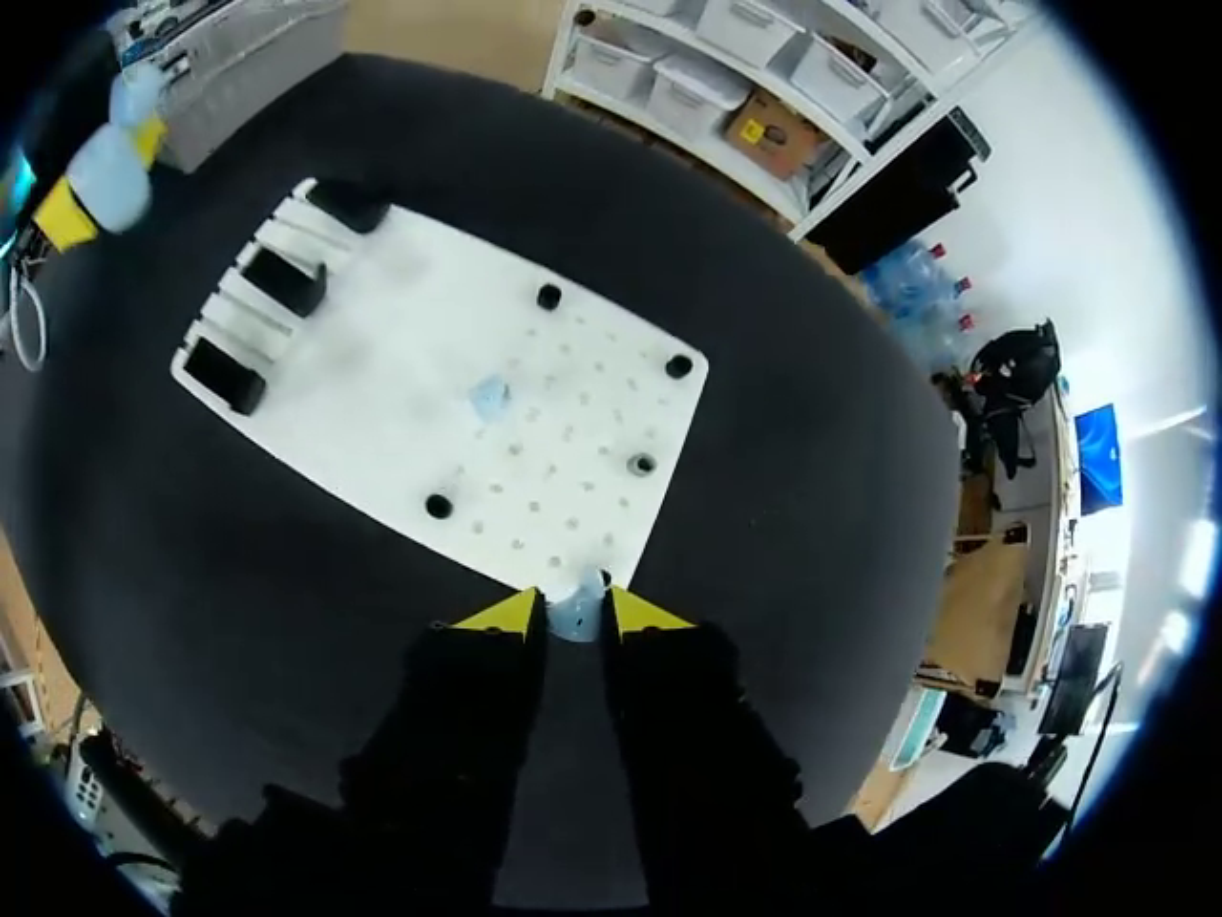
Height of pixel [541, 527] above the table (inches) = 0
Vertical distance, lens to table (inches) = 8
